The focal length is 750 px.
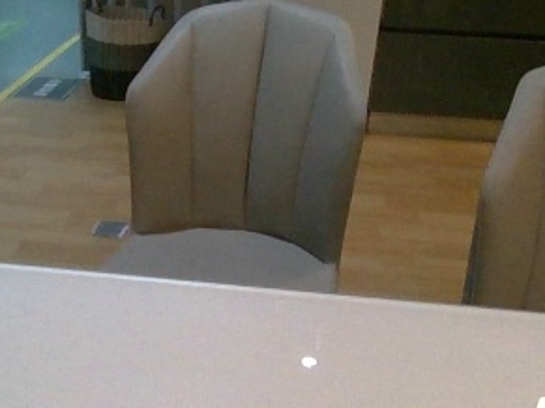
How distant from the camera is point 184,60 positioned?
150.2cm

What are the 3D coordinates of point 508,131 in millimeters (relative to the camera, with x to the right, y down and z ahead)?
(345, -103, 1163)

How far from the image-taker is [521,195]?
45.51 inches

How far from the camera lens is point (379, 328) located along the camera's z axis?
0.805 meters

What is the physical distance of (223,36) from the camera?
1495 millimetres

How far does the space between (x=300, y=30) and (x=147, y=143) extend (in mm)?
368

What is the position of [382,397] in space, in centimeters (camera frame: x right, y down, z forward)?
(10.3, 18.1, 69.6)

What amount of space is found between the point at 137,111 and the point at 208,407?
3.046 ft

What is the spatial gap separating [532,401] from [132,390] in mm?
376

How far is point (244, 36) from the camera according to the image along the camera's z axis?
4.898 ft

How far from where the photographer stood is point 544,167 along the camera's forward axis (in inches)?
46.09

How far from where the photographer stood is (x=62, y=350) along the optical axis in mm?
725

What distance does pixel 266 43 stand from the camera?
1.498 metres

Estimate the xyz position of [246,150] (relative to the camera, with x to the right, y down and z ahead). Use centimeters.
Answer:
(-5.6, -10.7, 156.6)

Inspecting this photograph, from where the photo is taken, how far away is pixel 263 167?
1561mm
